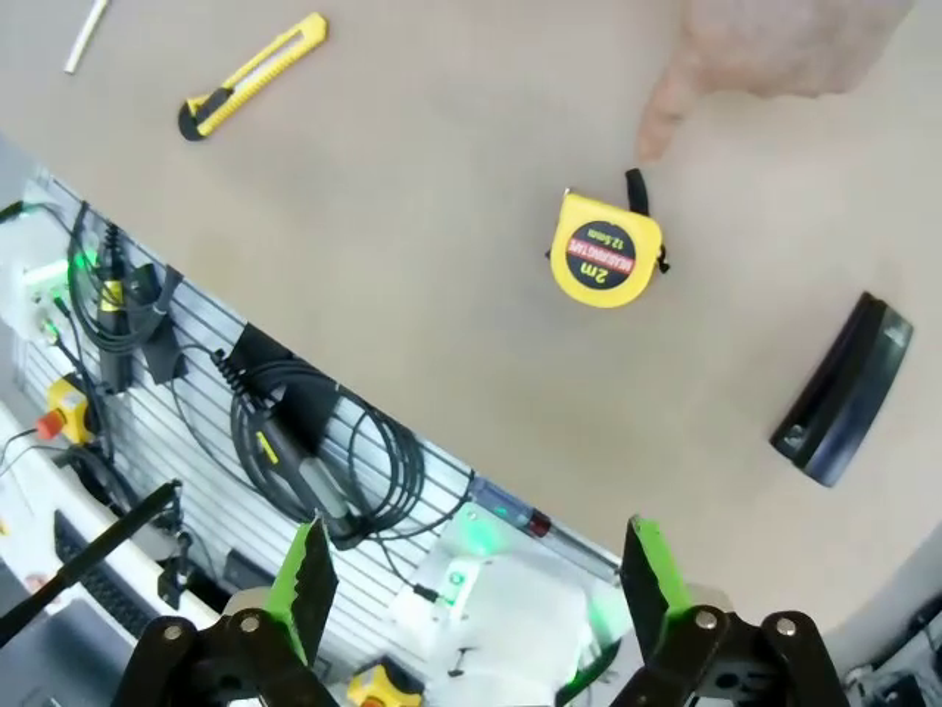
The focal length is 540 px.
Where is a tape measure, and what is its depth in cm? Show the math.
Position in the image: (607, 251)
Edges: (550, 262), (658, 227)
Size in pixels = sqrt((658 - 550)**2 + (262 - 227)**2) = 114 px
Physical size ~ 6.4 cm
Distance = focal length * physical size / size in pixels = 540 * 6.4 / 114 = 30.3 cm
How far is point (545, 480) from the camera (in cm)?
36.3
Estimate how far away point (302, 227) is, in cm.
35.4
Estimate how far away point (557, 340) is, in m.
0.33
